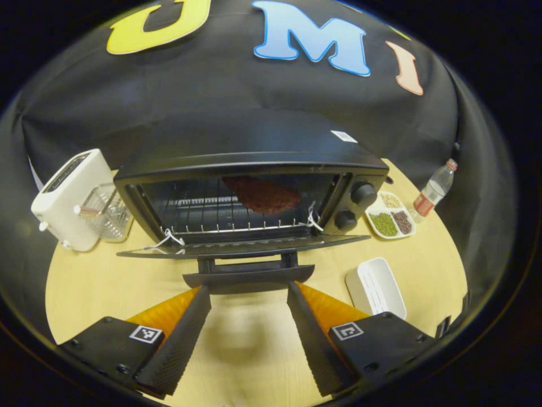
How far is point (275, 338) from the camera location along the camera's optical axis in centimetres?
18.7

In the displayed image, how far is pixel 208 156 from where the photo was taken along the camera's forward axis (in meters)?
0.148

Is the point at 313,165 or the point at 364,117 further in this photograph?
the point at 364,117

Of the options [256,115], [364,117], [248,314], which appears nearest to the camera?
[248,314]

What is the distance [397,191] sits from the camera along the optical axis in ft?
1.495

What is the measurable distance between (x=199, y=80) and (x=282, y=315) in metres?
0.600

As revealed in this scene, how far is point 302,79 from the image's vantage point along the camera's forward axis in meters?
0.389

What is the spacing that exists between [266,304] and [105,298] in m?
0.293

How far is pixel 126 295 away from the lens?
0.192m

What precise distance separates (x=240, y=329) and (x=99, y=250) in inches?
13.44

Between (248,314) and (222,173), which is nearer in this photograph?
(222,173)

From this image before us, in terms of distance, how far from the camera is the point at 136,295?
0.197m

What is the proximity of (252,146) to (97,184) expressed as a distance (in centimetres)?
37.3

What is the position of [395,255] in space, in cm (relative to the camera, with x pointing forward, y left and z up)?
(30.4, -27.3, -12.1)

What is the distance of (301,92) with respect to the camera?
1.394 feet

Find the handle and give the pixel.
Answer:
(249, 278)

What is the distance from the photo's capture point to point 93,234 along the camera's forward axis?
0.243m

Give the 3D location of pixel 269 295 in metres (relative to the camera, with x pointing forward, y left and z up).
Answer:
(0.243, -0.002, -0.158)
